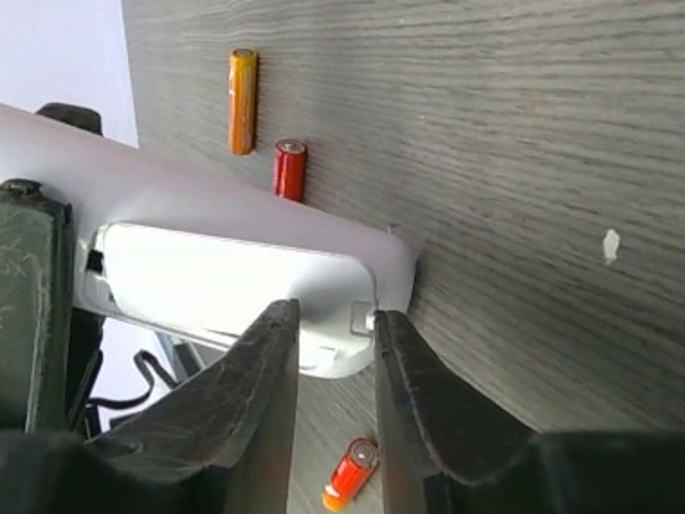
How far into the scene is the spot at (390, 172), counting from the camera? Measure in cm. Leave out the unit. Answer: 18.0
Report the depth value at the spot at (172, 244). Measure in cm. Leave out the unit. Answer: 14.8
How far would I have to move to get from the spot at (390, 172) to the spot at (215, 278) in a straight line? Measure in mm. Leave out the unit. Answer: 55
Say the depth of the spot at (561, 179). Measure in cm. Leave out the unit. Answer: 12.0
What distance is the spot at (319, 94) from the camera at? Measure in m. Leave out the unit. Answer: 0.214
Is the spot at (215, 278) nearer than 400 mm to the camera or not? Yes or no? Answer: Yes
